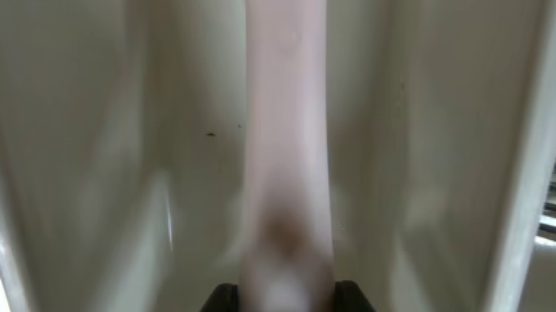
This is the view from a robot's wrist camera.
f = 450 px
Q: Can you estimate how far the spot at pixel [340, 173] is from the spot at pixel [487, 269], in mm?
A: 47 mm
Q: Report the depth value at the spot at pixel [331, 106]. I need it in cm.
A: 10.9 cm
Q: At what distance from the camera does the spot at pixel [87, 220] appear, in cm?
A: 9.8 cm
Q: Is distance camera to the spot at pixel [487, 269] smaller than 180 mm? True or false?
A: true
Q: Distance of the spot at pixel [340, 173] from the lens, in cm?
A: 11.5 cm
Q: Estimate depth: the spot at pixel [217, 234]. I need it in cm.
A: 12.2 cm
